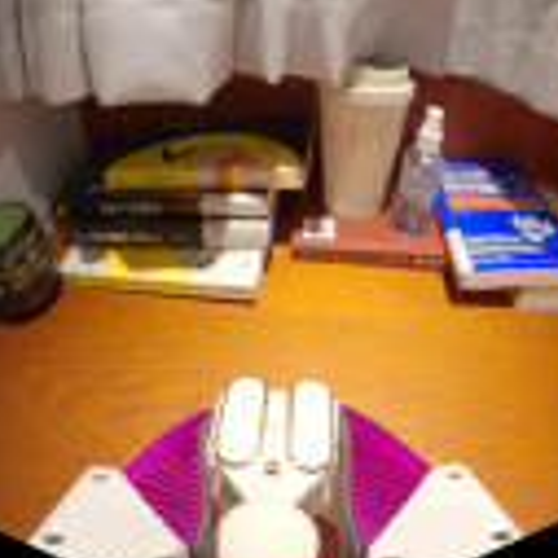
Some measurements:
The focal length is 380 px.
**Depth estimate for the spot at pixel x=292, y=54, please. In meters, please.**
0.246m

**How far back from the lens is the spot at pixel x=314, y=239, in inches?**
15.1in

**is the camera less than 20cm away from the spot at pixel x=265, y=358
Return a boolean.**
false

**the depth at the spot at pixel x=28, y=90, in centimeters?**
29.1cm

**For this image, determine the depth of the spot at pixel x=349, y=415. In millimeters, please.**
137mm

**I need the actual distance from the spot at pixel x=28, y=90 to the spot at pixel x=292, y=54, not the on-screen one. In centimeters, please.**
26.9cm

